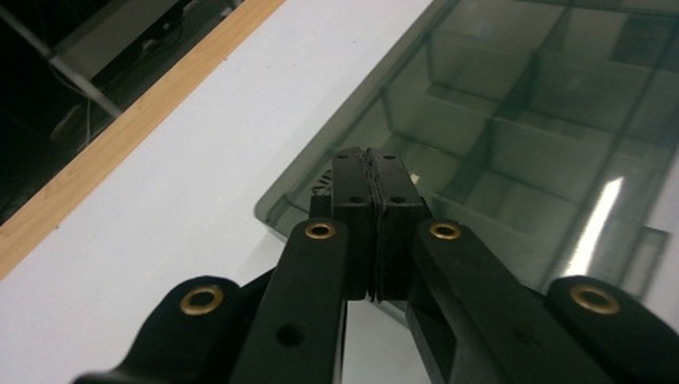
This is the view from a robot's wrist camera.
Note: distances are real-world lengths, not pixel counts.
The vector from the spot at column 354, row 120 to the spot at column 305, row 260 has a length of 0.132 m.
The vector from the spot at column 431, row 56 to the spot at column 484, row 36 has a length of 0.033 m.
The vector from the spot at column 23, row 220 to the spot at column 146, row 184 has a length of 0.156 m.
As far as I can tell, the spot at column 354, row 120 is 0.188 m from the camera.
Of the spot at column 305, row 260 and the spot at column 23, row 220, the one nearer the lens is the spot at column 305, row 260.
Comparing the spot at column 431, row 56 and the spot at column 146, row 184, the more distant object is the spot at column 146, row 184.
